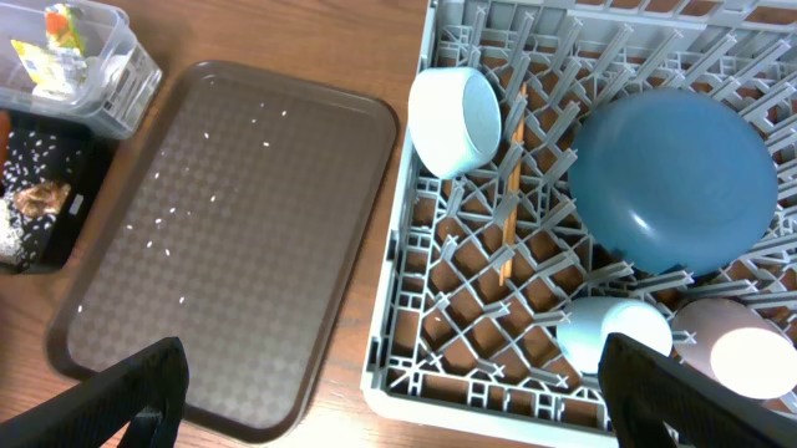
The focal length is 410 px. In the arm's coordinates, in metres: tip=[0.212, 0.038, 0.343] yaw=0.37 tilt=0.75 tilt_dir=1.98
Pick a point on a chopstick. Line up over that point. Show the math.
Chopstick: at (513, 182)
Spot straight below the gripper: (407, 358)
Gap right in the picture ≈ 0.120 m
Gap up in the picture ≈ 0.188 m
Picture right, in the arm's axes = (cos(yaw), sin(yaw)) = (cos(0.37), sin(0.37)) = (0.932, 0.362)
Picture up, in the arm's axes = (-sin(yaw), cos(yaw)) = (-0.362, 0.932)
Move = gap right × picture right + gap up × picture up = 0.120 × (0.932, 0.362) + 0.188 × (-0.362, 0.932) = (0.044, 0.219) m
New position = tip + move = (0.212, 0.038) + (0.044, 0.219) = (0.256, 0.257) m
Length of the move = √(0.044² + 0.219²) = 0.223 m
Lined up to begin with (within 0.02 m)? 0.223 ≥ 0.02, so no
